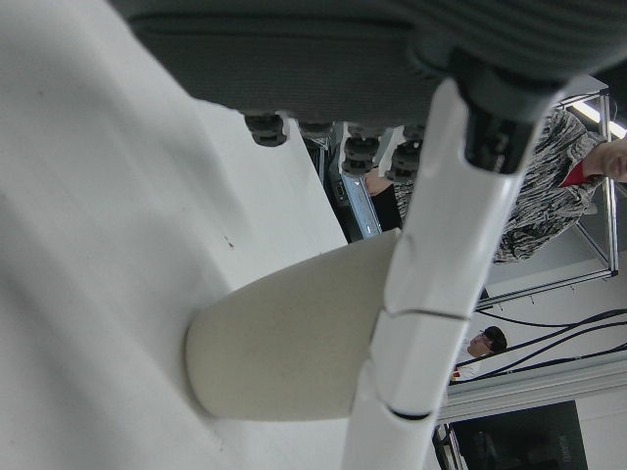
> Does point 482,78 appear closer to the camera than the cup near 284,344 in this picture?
yes
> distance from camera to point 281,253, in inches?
~14.7 in
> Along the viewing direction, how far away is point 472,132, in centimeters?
~7.5 cm
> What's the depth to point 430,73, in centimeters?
~8.3 cm
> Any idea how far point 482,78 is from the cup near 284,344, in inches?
~5.3 in
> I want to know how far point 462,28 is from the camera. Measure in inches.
~2.7 in
